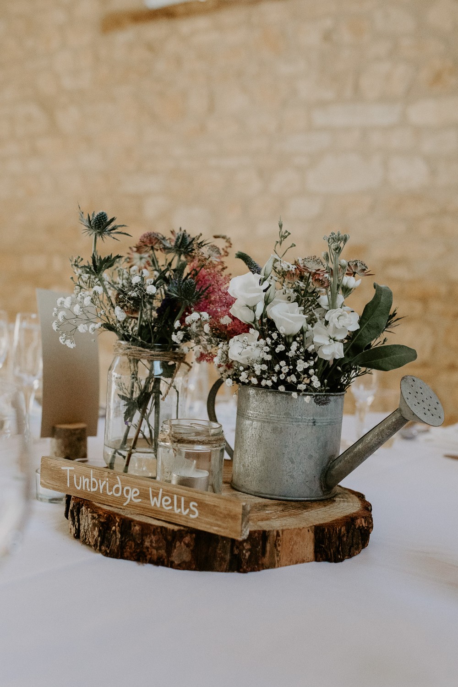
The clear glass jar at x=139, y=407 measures 8 centimetres across.
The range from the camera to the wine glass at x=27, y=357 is 139 centimetres.
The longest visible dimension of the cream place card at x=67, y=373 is 19 centimetres.
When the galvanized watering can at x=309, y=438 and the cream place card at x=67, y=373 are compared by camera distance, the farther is the cream place card.
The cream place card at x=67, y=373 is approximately 7 centimetres in width.
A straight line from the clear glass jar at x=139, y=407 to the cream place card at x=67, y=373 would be 16 centimetres long.
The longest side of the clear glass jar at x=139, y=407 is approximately 14 centimetres.
